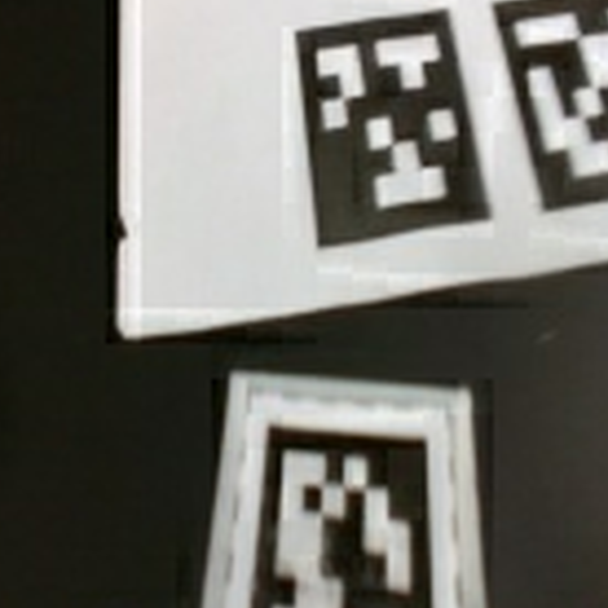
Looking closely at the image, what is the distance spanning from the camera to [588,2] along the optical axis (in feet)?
0.71

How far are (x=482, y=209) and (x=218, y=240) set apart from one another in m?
0.07

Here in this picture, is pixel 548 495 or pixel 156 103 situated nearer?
pixel 548 495

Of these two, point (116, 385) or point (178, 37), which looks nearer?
point (116, 385)

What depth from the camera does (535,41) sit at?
0.21 meters

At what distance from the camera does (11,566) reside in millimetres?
151

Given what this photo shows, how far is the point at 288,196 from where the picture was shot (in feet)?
0.62

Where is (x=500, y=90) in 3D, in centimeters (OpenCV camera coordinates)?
(5.7, -3.5, 20.3)

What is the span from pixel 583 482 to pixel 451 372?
0.03m

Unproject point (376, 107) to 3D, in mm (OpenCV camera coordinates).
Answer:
(21, -32, 200)

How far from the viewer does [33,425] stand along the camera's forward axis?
163 mm

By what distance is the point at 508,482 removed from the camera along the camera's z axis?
16.1 cm

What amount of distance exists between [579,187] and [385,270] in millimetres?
56

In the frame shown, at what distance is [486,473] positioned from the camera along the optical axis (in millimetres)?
162

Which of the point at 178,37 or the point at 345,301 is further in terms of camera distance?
the point at 178,37

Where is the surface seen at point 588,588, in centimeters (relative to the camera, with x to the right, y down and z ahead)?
(6.2, 3.5, 15.3)

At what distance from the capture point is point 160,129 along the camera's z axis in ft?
0.64

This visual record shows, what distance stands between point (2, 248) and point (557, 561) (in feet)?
0.47

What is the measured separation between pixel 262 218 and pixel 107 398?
4.8 centimetres

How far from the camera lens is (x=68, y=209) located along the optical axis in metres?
0.18

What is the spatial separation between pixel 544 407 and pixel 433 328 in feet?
0.09
